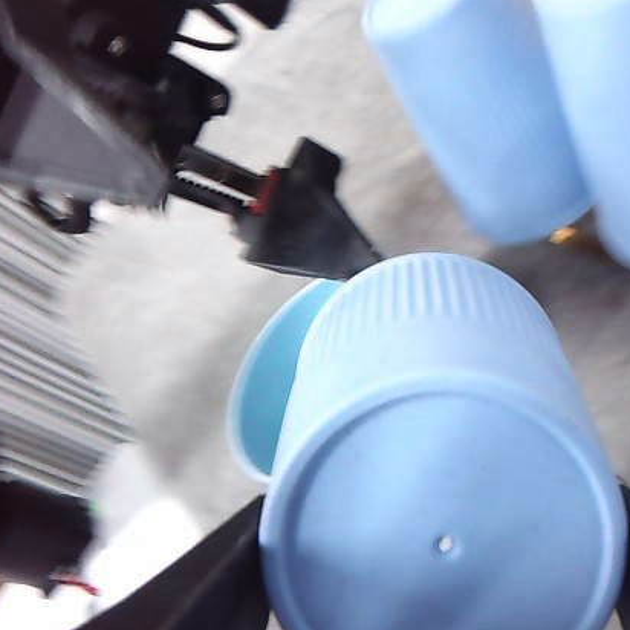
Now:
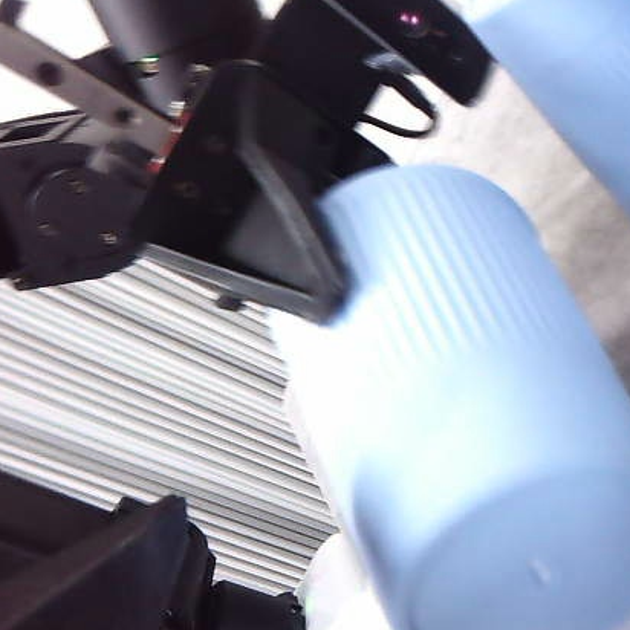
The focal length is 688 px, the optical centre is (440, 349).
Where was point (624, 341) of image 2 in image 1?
hidden
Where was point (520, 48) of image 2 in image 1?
[432, 71]
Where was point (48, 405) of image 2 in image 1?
out of view
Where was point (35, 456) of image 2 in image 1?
out of view
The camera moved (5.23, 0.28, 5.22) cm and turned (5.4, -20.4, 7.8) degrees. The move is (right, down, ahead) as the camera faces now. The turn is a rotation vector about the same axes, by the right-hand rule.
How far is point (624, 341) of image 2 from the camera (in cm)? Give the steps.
In image 1: hidden, so can't triangulate
Estimated depth ≈ 32.5 cm
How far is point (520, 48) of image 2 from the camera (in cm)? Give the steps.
In image 1: (432, 71)
Lens distortion: small
Without the rotation = (432, 71) rotated by (-5.4, 20.4, -7.8) degrees = (647, 119)
Shift in x = 647 - 520 = 127 px
Pixels from centre = 647 - 440 = 207 px
Depth = (focal length · move right - pixels from centre · move ahead) / shift = (688 · 5.23 - 207 · 5.22) / 127 = (3598.24 - 1080.54) / 127 = 2517.7 / 127 = 19.8 cm
